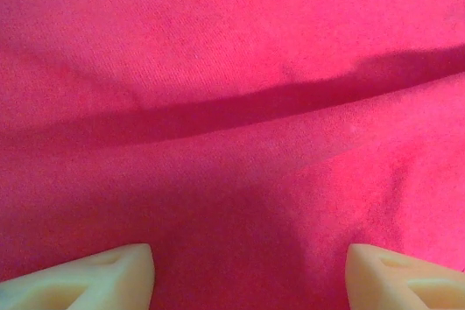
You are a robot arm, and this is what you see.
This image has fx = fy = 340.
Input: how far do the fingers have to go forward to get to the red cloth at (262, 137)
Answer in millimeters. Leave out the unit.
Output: 13
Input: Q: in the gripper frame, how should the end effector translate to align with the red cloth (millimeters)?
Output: right: 3, up: 32
